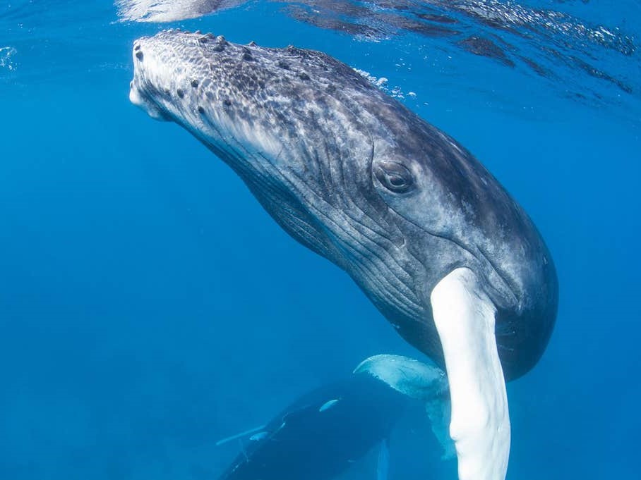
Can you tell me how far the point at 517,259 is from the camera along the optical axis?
438cm

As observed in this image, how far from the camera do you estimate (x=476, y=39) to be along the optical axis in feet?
57.9

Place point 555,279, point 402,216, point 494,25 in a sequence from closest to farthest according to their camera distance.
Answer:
point 402,216
point 555,279
point 494,25

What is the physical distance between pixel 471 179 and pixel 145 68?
2743 mm

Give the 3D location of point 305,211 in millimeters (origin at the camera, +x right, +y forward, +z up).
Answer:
(-127, 4293, 237)

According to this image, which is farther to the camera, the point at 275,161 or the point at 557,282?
the point at 557,282

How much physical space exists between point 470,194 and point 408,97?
34141 millimetres

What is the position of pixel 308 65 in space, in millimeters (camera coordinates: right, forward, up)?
(-98, 4074, 1395)

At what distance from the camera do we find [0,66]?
3054 cm

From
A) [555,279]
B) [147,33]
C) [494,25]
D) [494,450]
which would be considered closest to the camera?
[494,450]

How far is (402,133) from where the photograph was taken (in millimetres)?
3918

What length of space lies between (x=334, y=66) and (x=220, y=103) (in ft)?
3.67

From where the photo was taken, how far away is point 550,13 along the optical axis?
13.2 meters

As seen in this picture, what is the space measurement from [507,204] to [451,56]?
1906 cm

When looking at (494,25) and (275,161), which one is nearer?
(275,161)

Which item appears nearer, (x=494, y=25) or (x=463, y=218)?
(x=463, y=218)

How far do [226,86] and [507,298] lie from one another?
2897 mm

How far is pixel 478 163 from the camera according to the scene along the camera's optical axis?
4.66 m

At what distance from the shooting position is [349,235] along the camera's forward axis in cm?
421

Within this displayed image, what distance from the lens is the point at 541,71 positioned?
20555 mm

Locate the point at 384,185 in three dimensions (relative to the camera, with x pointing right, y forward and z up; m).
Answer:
(0.48, 3.88, 0.41)

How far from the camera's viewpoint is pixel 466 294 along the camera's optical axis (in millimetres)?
3851

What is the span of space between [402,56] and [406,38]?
3.68m
